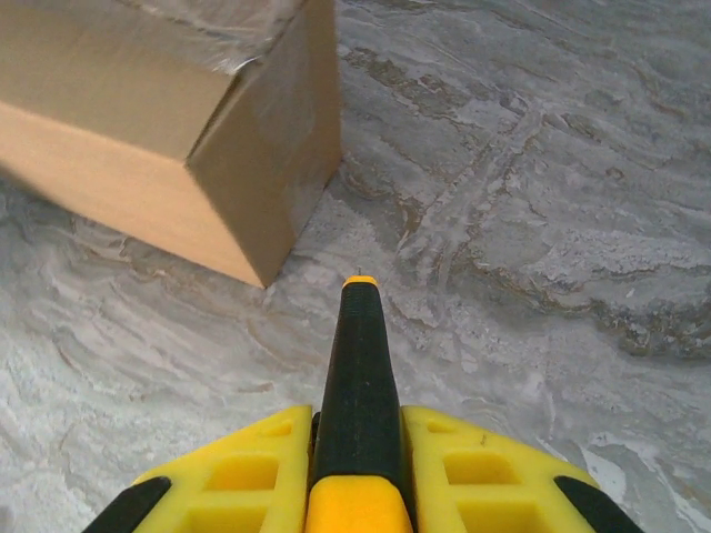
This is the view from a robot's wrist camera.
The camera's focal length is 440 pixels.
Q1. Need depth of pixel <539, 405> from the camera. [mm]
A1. 295 mm.

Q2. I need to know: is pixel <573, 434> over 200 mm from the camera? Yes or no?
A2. Yes.

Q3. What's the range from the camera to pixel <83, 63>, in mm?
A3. 184 mm.

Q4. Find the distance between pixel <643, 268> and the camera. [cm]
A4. 33 cm.

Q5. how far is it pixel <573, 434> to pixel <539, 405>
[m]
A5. 0.03 m.

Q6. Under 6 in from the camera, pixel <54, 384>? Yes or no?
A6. No.

